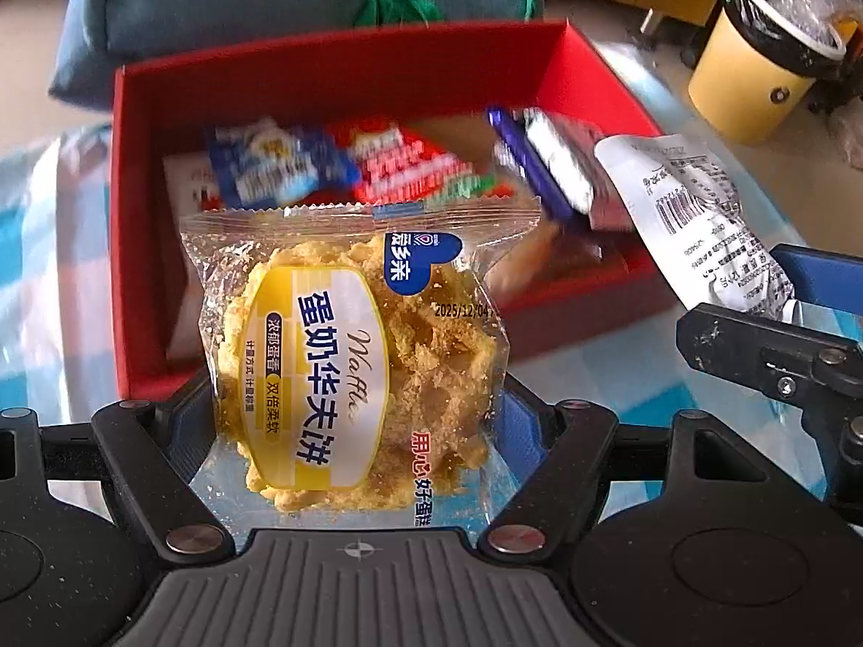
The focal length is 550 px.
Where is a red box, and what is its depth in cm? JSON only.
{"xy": [402, 74], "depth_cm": 32.0}
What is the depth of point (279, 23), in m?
0.328
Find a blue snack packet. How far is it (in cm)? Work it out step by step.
Position in the image: (264, 166)
Endpoints: (215, 173), (340, 150)
Size in the image = √((340 - 215)² + (173 - 150)²) = 127 px
Actual size ≈ 6.7 cm
Depth = focal length · actual size / size in the image = 550 · 6.7 / 127 = 29.0 cm
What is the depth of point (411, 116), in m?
0.345
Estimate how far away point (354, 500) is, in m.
0.123
